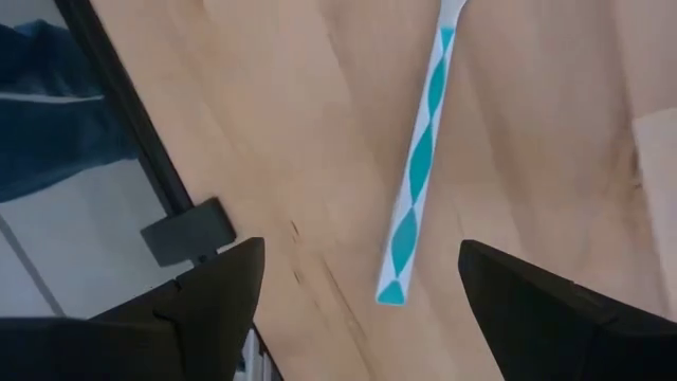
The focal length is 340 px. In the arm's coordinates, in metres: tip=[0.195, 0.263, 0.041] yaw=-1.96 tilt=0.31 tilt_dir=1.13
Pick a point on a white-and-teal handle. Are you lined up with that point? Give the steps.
White-and-teal handle: at (407, 211)
Going straight down, the gripper lands at: (391, 201)
Offset right in the image ≈ 0.008 m
Offset up in the image ≈ -0.001 m
Image right, in the arm's axes = (cos(yaw), sin(yaw)) = (cos(-1.96), sin(-1.96)) = (-0.379, -0.925)
Image up, in the arm's axes = (-sin(yaw), cos(yaw)) = (0.925, -0.379)
Move = offset right × image right + offset up × image up = 0.008 × (-0.379, -0.925) + (-0.001) × (0.925, -0.379) = (-0.004, -0.007) m
Goal = tip + move = (0.195, 0.263) + (-0.004, -0.007) = (0.191, 0.256) m
Distance to move = √((-0.004)² + (-0.007)²) = 0.008 m
Lined up (within 0.02 m)? 0.008 < 0.02, so yes
